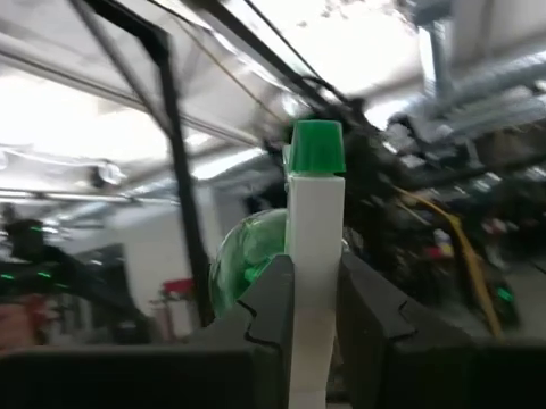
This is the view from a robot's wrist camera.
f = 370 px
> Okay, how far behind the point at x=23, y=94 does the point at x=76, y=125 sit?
0.62m
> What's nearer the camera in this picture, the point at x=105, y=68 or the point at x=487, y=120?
The point at x=105, y=68
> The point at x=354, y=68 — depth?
3.68m
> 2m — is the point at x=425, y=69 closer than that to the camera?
No
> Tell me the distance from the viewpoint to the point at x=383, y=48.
3.50m
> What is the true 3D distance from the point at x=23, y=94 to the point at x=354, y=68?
3.02m
